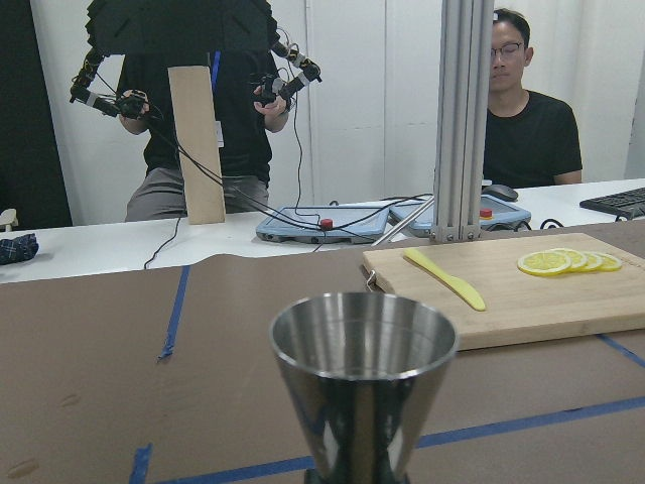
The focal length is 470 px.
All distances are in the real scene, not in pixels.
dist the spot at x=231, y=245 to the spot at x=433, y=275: 62.6 centimetres.
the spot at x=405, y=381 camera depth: 10.9 centimetres.
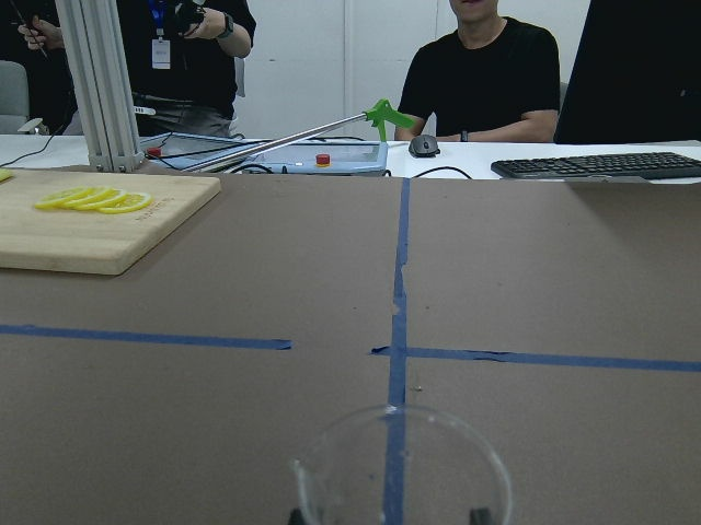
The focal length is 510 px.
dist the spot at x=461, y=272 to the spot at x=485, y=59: 123.6 centimetres.
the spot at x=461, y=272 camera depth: 44.1 centimetres.
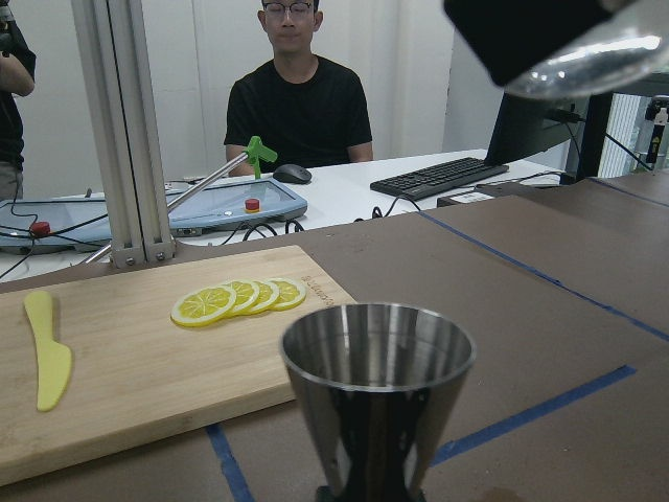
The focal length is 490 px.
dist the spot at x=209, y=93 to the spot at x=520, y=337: 226.2 centimetres.
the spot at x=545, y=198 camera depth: 84.0 centimetres.
